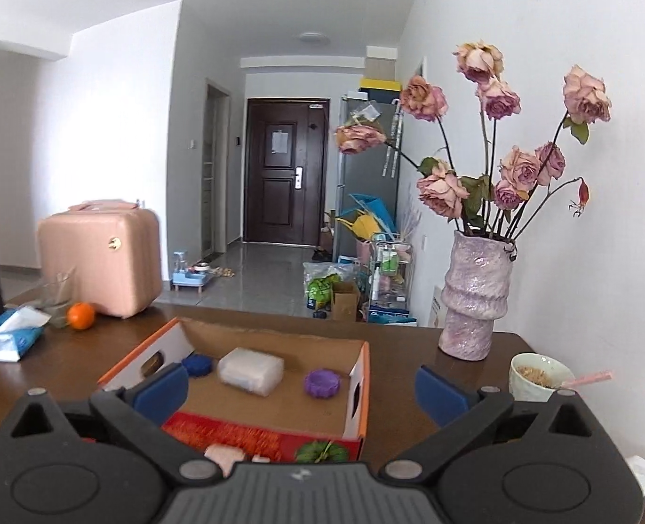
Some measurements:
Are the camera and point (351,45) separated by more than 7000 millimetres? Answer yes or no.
no
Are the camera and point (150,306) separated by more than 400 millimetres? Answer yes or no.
yes
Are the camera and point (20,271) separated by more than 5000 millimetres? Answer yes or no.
no
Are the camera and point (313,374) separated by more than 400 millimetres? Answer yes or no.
yes
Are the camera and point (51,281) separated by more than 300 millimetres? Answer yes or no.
yes
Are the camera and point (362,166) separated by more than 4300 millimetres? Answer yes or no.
no
